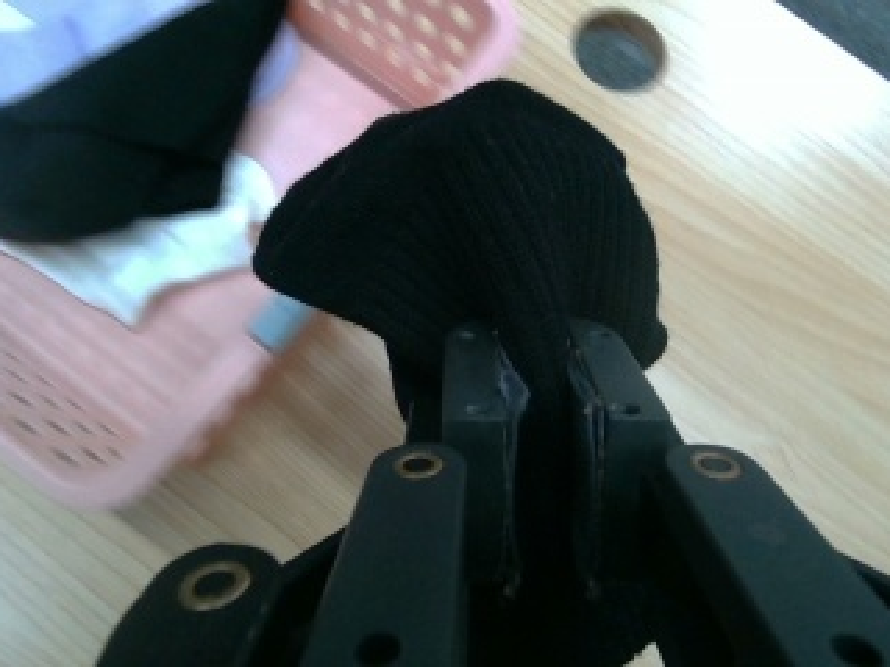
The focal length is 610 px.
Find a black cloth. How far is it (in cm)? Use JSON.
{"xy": [101, 154], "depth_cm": 24.1}
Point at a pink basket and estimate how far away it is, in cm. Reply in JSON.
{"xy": [87, 396], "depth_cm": 24.5}
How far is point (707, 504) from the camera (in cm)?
6.3
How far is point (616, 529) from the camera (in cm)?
7.7
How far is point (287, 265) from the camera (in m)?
0.13
